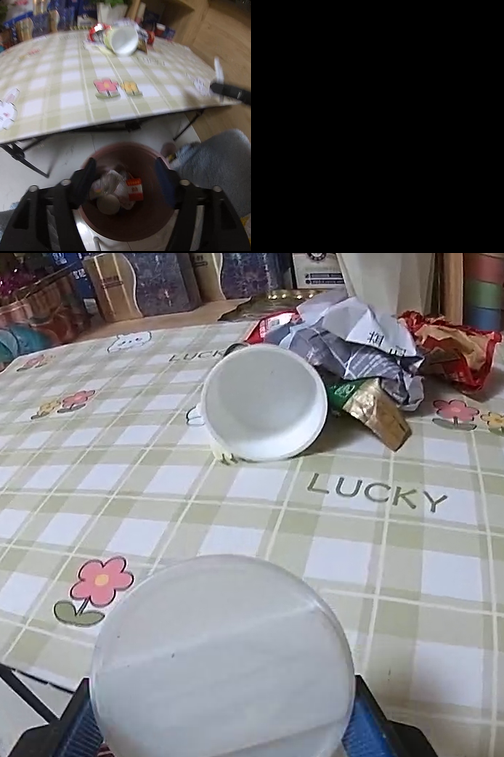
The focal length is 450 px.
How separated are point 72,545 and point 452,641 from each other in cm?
24.8

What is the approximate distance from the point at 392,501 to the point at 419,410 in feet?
0.426

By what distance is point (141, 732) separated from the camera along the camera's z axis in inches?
3.86

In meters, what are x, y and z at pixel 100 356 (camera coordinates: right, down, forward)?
(-0.219, -0.227, 0.617)

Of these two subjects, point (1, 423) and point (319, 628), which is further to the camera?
point (1, 423)

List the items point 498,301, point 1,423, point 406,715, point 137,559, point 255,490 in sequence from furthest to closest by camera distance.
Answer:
point 498,301 → point 1,423 → point 255,490 → point 137,559 → point 406,715

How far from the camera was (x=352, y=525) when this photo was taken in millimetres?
271

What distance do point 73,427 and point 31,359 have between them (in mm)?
398

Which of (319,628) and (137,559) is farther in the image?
(137,559)

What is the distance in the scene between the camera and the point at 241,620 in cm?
10.4

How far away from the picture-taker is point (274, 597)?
4.13 inches

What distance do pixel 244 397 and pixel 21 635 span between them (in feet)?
0.704

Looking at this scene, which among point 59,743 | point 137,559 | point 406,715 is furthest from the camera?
point 137,559

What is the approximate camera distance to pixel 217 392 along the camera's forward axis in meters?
0.298

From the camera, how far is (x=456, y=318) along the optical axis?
0.554 meters

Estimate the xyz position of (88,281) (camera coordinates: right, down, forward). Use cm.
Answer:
(-35.9, -53.2, 89.3)

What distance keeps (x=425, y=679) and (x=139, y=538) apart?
0.643ft

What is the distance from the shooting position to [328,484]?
303 millimetres

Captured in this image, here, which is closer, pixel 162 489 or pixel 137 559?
pixel 137 559

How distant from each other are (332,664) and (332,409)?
281 mm

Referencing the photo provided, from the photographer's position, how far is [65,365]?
63.0 centimetres

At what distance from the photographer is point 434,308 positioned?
2.077ft

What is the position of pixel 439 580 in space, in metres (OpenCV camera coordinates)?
(0.104, 0.038, 0.229)
